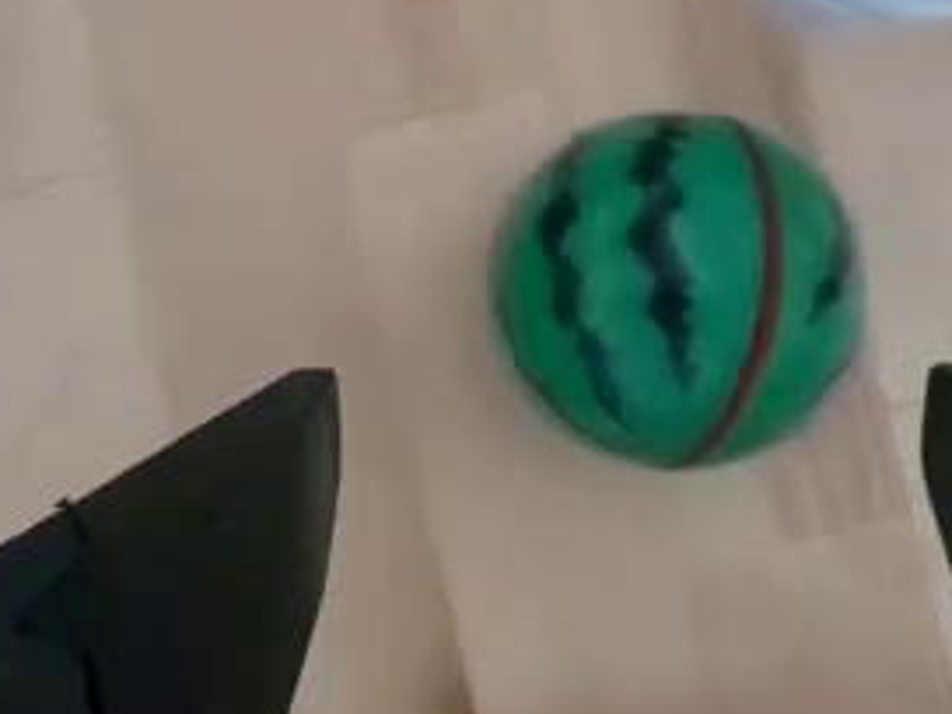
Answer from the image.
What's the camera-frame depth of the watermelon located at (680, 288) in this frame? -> It's 168 millimeters away.
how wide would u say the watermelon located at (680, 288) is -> Probably around 57 millimeters.
